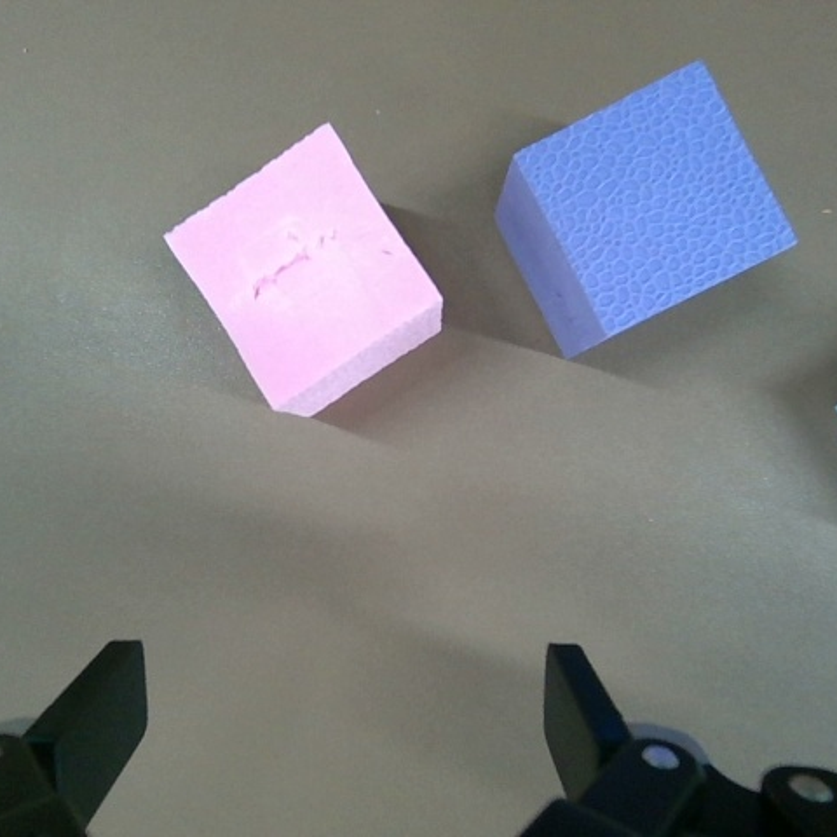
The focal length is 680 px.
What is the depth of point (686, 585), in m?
0.25
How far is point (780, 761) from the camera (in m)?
0.24
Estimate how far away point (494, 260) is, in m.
0.25
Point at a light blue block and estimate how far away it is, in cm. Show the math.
Location: (644, 204)
Edge pixels: (519, 266), (749, 151)
Apparent size = sqrt((749 - 519)^2 + (266 - 151)^2) = 257 px
True size ≈ 7.7 cm
Depth = focal length * true size / apparent size = 680 * 7.7 / 257 = 20.4 cm
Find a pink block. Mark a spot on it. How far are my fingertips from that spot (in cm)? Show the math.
Where the fingertips would meet: pixel (345, 681), depth ≈ 16.4 cm
Pink block: pixel (321, 297), depth ≈ 19.7 cm
Forward = object depth - fingertip depth = 19.7 - 16.4 = 3.3 cm
Right of the fingertips ≈ -0.9 cm
Down from the fingertips ≈ -10.0 cm
Distance = sqrt(forward^2 + right^2 + down^2) = sqrt(3.3^2 + (-0.9)^2 + (-10.0)^2) = 10.6 cm
